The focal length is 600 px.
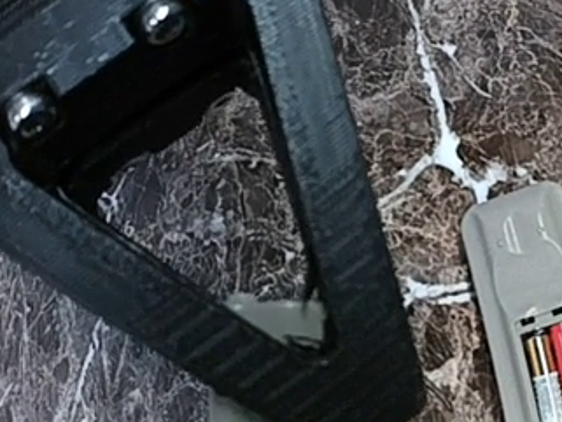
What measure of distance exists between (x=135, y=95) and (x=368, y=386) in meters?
0.051

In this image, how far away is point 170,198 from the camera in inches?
14.10

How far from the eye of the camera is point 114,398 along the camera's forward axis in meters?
0.335

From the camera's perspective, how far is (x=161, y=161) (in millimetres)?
372

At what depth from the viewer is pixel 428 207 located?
0.275m

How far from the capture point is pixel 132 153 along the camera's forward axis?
99mm

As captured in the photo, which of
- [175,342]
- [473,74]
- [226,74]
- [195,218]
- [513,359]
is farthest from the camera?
[195,218]

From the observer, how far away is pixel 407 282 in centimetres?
26.9

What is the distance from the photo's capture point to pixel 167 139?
0.102 m

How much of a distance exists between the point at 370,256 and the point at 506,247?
172 mm

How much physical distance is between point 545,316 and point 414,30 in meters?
0.169

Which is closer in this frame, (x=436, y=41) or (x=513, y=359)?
(x=513, y=359)

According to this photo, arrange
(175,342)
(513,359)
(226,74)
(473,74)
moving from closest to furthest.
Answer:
(175,342) → (226,74) → (513,359) → (473,74)

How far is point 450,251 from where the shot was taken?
0.263 m

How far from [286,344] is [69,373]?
32.5 cm

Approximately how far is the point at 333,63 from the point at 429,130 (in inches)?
8.78

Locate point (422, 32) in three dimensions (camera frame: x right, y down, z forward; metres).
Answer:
(0.076, -0.095, 0.305)

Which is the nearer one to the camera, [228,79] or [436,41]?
[228,79]

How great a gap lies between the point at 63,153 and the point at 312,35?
0.131 ft

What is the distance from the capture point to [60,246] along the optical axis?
0.230 feet

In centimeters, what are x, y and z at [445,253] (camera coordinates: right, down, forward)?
(7.4, 2.0, 26.4)

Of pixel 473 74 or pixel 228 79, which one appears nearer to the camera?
pixel 228 79

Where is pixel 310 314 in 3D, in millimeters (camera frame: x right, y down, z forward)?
(4, 14, 82)
